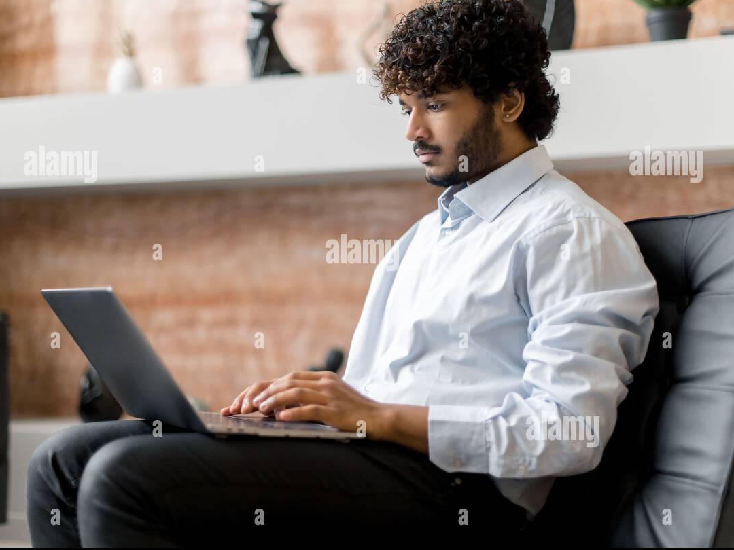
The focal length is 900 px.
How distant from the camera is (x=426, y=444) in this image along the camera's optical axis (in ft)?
3.88

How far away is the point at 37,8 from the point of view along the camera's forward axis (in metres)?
3.33

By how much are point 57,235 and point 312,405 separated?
2.37 m

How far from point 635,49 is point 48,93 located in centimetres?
208

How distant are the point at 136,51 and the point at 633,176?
5.71 ft

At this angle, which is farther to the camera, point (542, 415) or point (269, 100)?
point (269, 100)

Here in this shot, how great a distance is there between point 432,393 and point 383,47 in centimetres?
64

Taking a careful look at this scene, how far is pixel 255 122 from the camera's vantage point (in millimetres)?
2658

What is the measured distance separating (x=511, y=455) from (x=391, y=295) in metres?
0.48

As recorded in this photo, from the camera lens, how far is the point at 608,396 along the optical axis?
1129 mm

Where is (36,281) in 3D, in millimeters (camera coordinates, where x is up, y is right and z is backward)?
(-24, -1217, -3306)

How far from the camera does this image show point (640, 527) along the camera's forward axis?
116cm

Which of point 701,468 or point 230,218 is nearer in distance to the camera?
point 701,468

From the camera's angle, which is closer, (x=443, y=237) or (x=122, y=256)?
(x=443, y=237)

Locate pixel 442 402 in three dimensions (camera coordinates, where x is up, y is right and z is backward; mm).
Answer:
(-180, 107, -1270)

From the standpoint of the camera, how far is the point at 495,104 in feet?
4.84

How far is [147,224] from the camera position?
3.14 metres

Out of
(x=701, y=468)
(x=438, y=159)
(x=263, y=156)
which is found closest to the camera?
(x=701, y=468)

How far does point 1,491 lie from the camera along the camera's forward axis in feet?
7.96

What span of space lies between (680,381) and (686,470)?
13 centimetres

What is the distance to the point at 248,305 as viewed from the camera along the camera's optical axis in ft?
9.94

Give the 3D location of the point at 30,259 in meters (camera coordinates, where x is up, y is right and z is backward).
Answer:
(0.06, -1.24, -3.31)

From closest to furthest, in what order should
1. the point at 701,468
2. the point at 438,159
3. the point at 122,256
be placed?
the point at 701,468 < the point at 438,159 < the point at 122,256
